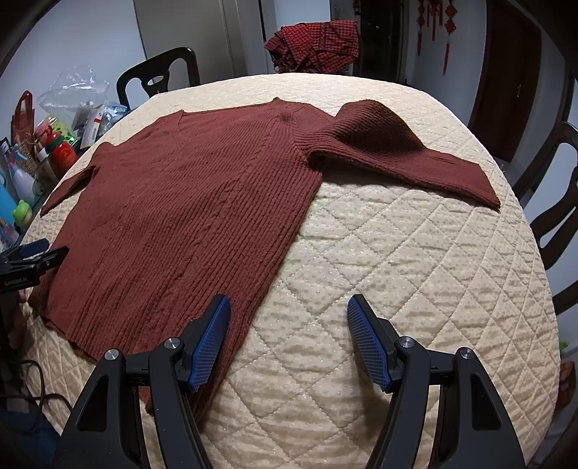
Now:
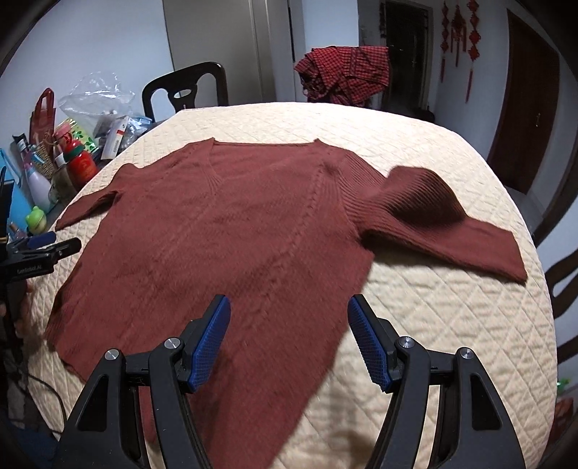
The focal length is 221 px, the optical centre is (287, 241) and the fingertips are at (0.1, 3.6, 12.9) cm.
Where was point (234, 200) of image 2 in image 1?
[197, 151]
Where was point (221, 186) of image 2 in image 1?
[187, 143]
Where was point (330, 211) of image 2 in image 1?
[281, 145]
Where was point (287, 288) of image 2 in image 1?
[236, 206]
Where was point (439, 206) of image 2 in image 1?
[388, 131]
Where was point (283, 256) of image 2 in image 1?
[235, 182]
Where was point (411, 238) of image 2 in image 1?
[358, 157]
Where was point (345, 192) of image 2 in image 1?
[297, 131]
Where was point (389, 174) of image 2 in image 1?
[339, 112]
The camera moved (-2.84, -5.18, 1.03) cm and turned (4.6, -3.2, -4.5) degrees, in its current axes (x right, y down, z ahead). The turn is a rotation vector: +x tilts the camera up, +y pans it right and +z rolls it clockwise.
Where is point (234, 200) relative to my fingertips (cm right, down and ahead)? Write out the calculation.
In image 1: (197, 151)
Lens distortion: too large to triangulate
Depth ≈ 23.7 cm
Right of the camera ≈ -5.8 cm
Down from the camera ≈ -4.5 cm
Offset = (right, down, depth) − fingertips = (-5.8, -4.5, 23.7) − (0.1, 3.6, 12.9) = (-5.9, -8.1, 10.8) cm
If I closed now, would that point be between the fingertips? no
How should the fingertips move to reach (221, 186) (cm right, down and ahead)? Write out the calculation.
In image 1: (187, 143)
Lens distortion: too large to triangulate
Depth ≈ 26.1 cm
Right of the camera ≈ -8.2 cm
Down from the camera ≈ -6.9 cm
Offset = (right, down, depth) − fingertips = (-8.2, -6.9, 26.1) − (0.1, 3.6, 12.9) = (-8.3, -10.5, 13.2) cm
If I closed now, would that point be between the fingertips? no
